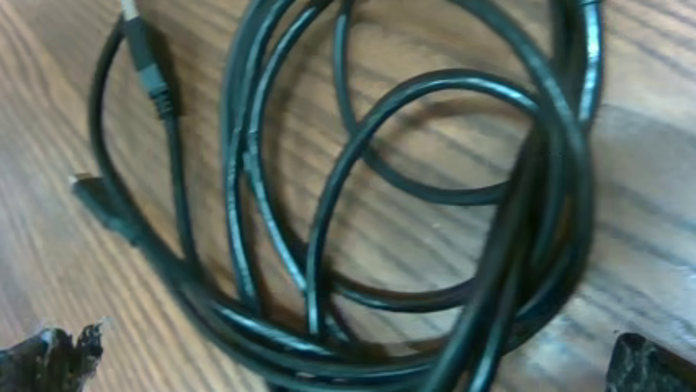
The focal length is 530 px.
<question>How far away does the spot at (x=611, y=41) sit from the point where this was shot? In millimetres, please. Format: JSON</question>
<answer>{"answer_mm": 134}</answer>
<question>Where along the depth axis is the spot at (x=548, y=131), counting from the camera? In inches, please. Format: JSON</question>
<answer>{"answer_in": 5}</answer>
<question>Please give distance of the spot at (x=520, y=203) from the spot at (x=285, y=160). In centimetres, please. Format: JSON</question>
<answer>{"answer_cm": 8}</answer>
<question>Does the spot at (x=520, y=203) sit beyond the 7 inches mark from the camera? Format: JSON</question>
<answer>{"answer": false}</answer>
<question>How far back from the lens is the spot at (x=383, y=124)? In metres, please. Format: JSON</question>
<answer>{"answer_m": 0.16}</answer>
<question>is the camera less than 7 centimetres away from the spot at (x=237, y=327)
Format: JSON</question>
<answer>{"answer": false}</answer>
